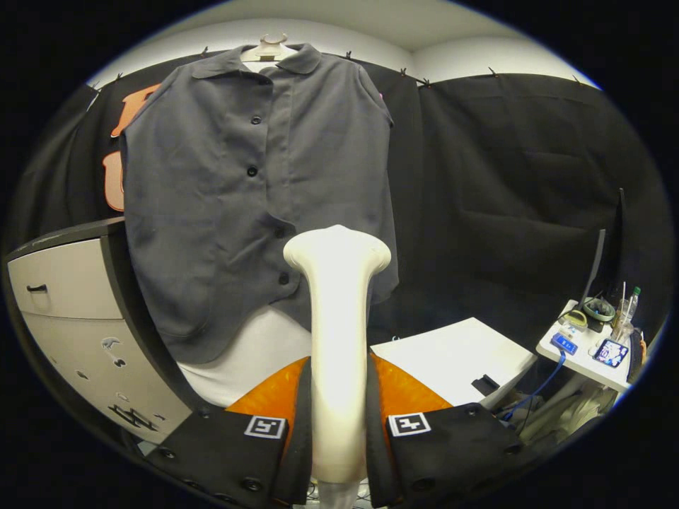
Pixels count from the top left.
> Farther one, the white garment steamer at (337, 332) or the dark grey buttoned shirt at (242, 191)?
dark grey buttoned shirt
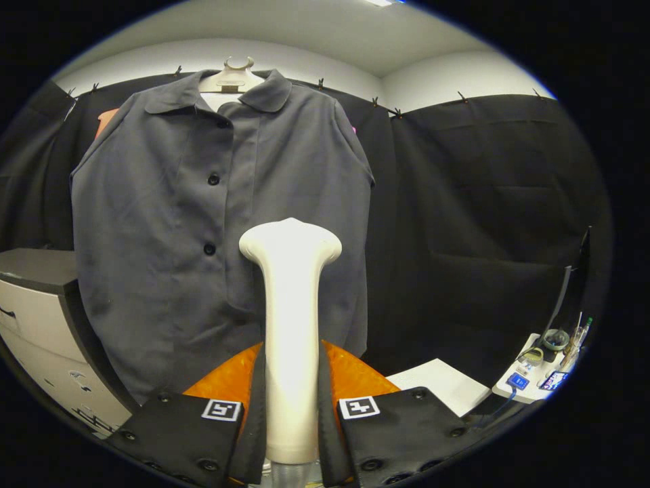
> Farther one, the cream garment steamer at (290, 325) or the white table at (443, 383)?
white table
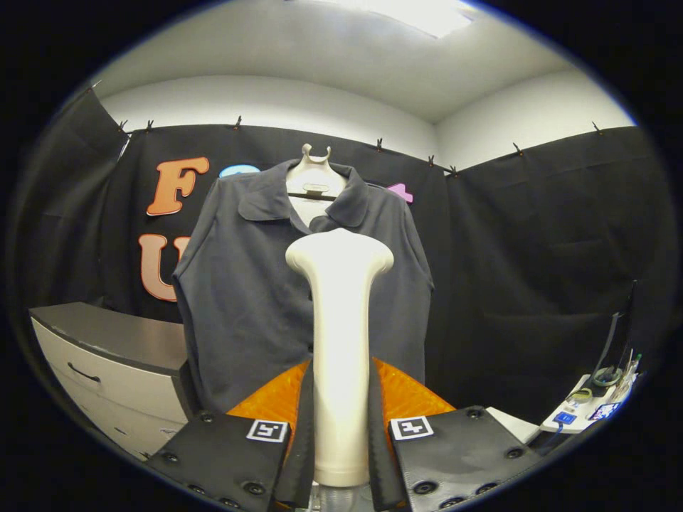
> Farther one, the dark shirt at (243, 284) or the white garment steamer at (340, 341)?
dark shirt
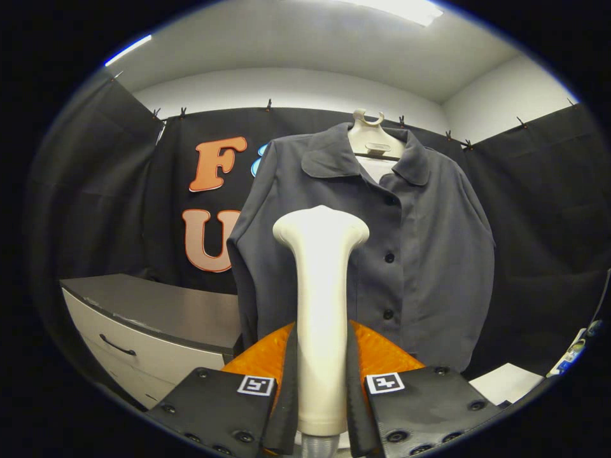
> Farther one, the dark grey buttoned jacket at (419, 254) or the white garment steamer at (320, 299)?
dark grey buttoned jacket
